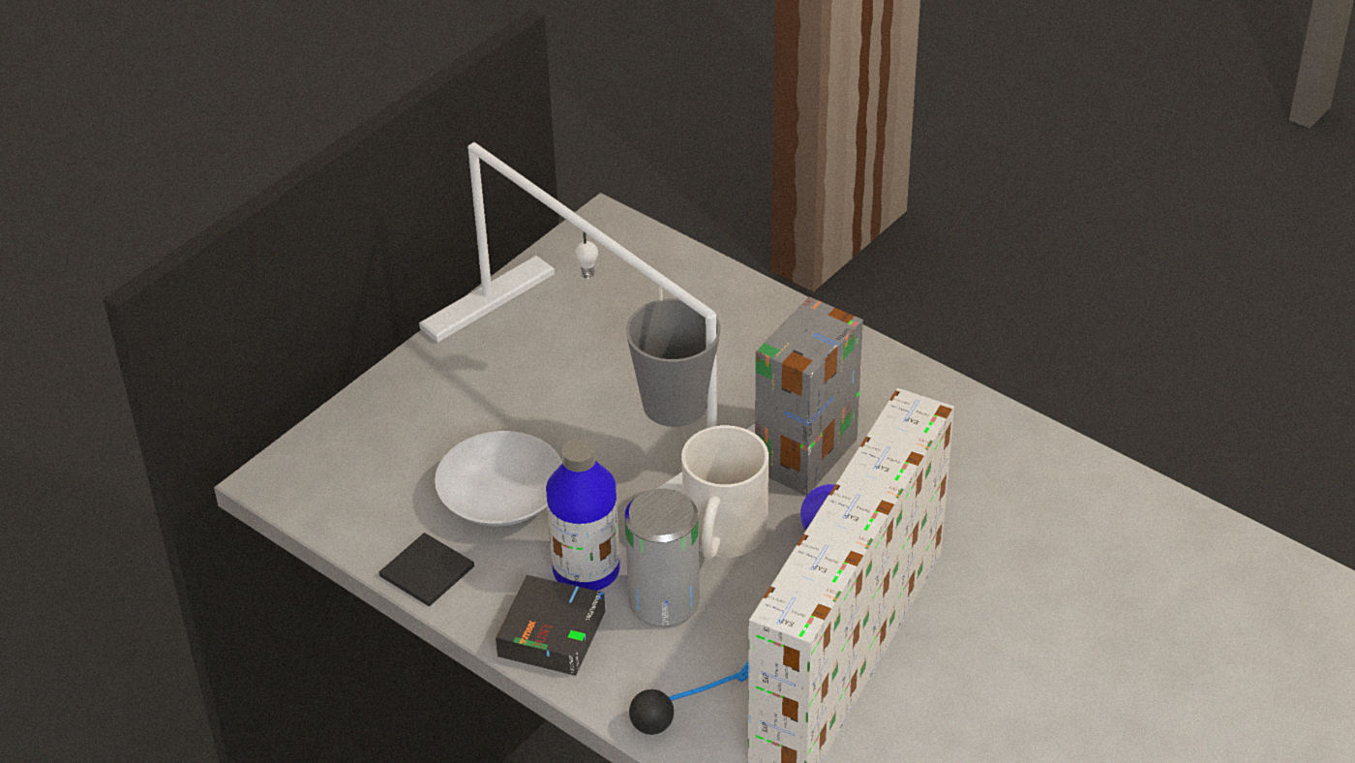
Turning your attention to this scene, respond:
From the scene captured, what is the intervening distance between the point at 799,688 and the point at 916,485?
22.5cm

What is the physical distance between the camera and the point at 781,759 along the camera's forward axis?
1971mm

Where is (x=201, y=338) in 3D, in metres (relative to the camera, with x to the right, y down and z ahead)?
(-0.470, -0.043, 2.274)

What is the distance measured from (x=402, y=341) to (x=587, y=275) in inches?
14.54

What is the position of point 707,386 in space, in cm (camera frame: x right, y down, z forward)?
(2.8, 0.5, 217.0)

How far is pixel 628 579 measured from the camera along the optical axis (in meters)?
2.11

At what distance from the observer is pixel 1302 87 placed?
13.543ft

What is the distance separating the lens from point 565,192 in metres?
4.08

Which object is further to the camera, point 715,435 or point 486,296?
point 486,296

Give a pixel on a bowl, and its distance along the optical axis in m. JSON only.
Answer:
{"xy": [496, 477], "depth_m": 2.259}

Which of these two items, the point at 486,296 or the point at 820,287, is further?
the point at 820,287

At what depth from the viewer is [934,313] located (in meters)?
3.82

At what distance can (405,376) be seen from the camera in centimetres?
237.5

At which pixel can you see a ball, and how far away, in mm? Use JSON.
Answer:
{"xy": [651, 712], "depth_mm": 2003}

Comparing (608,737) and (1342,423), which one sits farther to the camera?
(1342,423)

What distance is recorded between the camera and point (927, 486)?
6.718 feet

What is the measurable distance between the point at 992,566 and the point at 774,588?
351 mm

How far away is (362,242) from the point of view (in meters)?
2.41

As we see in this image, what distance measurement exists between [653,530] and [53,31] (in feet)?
9.27
